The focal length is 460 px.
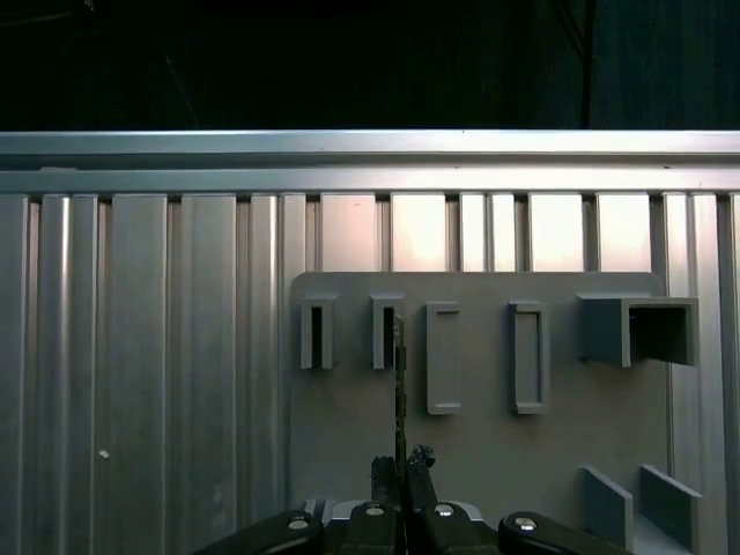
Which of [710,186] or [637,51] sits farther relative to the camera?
[637,51]

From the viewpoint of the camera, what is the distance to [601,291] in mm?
255

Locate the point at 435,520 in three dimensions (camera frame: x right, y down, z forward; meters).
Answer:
(0.016, 0.057, 0.110)

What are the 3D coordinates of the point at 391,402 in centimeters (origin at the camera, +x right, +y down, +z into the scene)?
(1.3, 6.5, 25.1)

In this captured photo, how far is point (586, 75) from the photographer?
100.9cm

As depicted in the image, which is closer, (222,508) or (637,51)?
(222,508)

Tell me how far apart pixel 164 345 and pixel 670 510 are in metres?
0.278

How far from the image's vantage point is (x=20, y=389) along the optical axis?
0.252 m

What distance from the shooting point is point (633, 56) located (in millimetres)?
1113

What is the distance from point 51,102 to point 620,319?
1295 millimetres

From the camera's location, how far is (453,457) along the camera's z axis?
9.84 inches

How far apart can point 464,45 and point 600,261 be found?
3.300ft

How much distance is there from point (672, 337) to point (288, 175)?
22.0cm

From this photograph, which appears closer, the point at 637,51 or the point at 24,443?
the point at 24,443

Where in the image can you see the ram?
(399,383)

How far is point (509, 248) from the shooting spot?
261mm

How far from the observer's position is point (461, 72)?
3.569 feet

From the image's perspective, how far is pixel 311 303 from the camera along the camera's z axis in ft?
0.758
